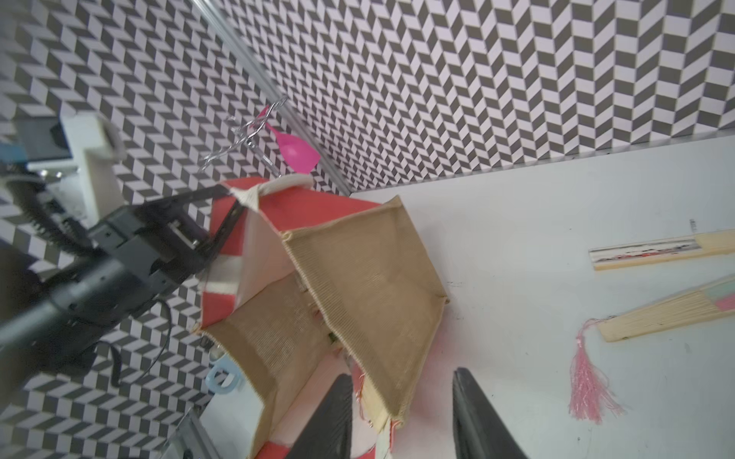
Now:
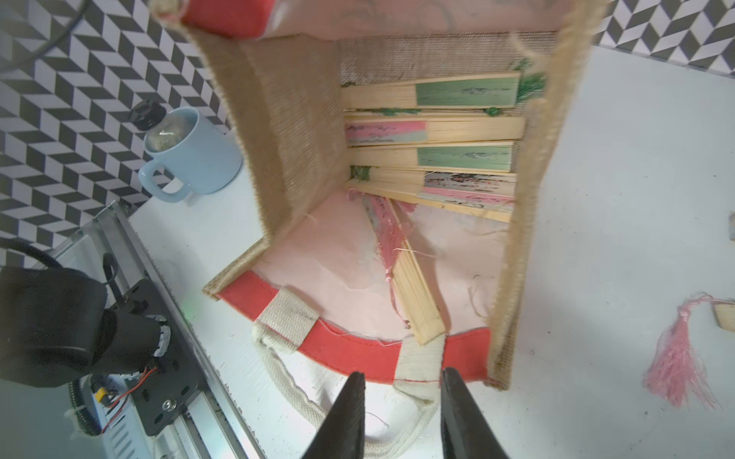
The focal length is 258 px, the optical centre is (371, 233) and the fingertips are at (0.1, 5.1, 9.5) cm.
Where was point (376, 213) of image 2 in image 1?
[350, 359]
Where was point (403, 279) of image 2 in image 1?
[367, 396]
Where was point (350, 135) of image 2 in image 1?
[319, 316]
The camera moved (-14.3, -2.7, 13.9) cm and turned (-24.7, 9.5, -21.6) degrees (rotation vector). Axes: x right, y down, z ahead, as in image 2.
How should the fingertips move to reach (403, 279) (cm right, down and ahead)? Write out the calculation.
Same point in image 1: (367, 396)
Lens distortion: small
With the camera's turn undone = (367, 396) rotated by (24.7, -9.5, 21.6) degrees = (294, 254)
Parallax in x = 294 - 403 = -109 px
Pixels from centre = 294 - 371 = -77 px
Depth = (focal length × move right - pixels from centre × move ahead) / parallax = (258 × (-14.3) - (-77) × 13.9) / (-109) = (-3689.4 - (-1070.3)) / (-109) = -2619.1 / (-109) = 24.0 cm
Right of the camera ≈ 3.0 cm
Down from the camera ≈ 4.0 cm
From the fingertips = (right, down, depth) - fingertips = (3.0, 4.0, 24.0) - (0.1, 5.1, 9.5) = (2.9, -1.1, 14.5) cm
Would closing now pinch that exact spot? no
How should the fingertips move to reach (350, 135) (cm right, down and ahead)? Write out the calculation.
Same point in image 1: (319, 316)
Lens distortion: small
With the camera's turn undone = (319, 316) rotated by (24.7, -9.5, 21.6) degrees = (268, 172)
Parallax in x = 268 - 350 = -82 px
Pixels from centre = 268 - 371 = -103 px
Depth = (focal length × move right - pixels from centre × move ahead) / parallax = (258 × (-14.3) - (-103) × 13.9) / (-82) = (-3689.4 - (-1431.7)) / (-82) = -2257.7 / (-82) = 27.5 cm
Right of the camera ≈ -2.3 cm
Down from the camera ≈ -9.8 cm
From the fingertips = (right, down, depth) - fingertips = (-2.3, -9.8, 27.5) - (0.1, 5.1, 9.5) = (-2.4, -14.9, 18.0) cm
Would closing now pinch that exact spot? no
